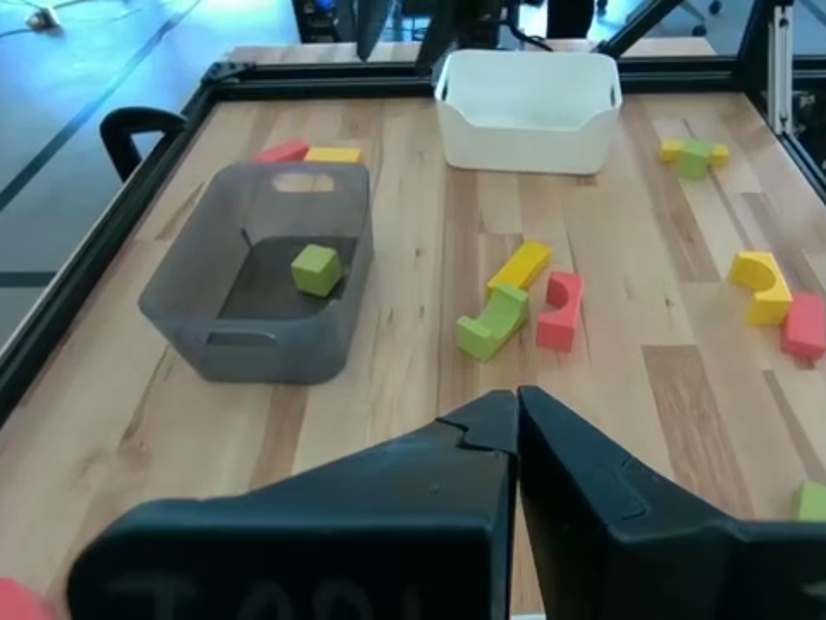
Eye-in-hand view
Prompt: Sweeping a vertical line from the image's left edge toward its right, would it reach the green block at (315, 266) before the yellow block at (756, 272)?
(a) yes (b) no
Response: (a) yes

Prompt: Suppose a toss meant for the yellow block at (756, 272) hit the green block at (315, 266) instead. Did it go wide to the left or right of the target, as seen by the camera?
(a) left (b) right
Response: (a) left

